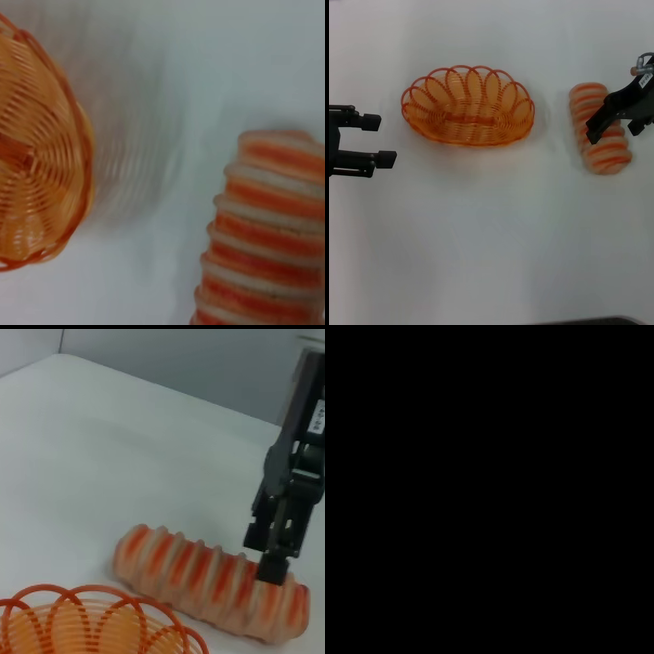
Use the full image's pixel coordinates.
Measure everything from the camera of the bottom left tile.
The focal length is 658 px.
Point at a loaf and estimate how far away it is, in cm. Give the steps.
Position in the image: (212, 582)
Endpoints: (114, 550), (308, 620)
Span in pixels = √((308 - 114)² + (620 - 550)²) = 206 px
Actual span ≈ 14.0 cm
Depth = focal length · actual span / span in pixels = 658 · 14.0 / 206 = 44.7 cm
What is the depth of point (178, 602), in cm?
45.1
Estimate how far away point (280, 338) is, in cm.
89.5
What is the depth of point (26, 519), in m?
0.52
